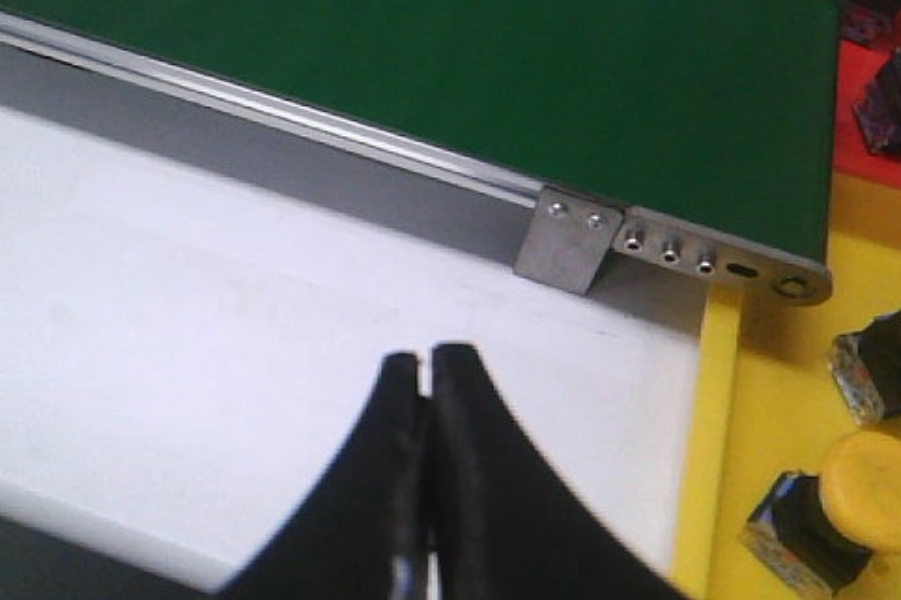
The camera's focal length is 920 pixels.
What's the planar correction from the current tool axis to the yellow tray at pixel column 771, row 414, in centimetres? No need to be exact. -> Right: 14 centimetres, then down: 16 centimetres
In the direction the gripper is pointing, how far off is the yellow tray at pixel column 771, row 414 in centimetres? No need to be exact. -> 22 centimetres
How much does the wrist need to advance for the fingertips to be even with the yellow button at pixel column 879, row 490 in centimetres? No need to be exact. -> 14 centimetres
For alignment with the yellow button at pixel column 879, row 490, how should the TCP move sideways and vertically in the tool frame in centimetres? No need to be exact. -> Right: 14 centimetres, then down: 13 centimetres
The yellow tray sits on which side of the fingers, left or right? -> Right
